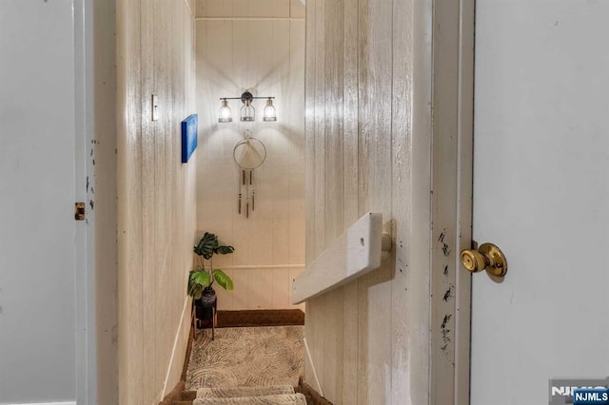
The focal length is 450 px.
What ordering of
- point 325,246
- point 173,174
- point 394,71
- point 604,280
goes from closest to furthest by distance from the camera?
point 604,280, point 394,71, point 325,246, point 173,174

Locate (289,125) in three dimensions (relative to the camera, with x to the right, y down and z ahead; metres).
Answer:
(-0.14, -0.74, 4.28)

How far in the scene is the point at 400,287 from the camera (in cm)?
107

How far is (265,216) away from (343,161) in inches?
110

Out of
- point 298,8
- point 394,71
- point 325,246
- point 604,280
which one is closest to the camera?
point 604,280

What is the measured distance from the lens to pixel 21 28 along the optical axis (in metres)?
1.24

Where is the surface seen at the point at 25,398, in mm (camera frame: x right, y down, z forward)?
(-788, 555, 1271)

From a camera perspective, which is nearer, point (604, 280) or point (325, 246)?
point (604, 280)

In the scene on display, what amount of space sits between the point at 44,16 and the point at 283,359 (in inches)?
112

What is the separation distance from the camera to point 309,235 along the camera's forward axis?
92.5 inches

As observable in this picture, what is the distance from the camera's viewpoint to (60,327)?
1.27 meters

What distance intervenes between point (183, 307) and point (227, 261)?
47.1 inches

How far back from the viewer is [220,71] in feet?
13.8

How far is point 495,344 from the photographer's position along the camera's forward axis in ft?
2.39

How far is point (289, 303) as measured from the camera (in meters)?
4.42

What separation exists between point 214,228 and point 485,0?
3790mm

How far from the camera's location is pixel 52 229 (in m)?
1.25

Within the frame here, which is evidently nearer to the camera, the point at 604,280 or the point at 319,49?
the point at 604,280

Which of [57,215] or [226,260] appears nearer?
[57,215]

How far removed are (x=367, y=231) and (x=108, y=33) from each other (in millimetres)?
802

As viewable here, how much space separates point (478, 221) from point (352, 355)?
0.89 metres

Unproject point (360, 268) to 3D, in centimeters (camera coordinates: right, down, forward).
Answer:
(14, 17, 113)

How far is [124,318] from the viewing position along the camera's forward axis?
1.22m
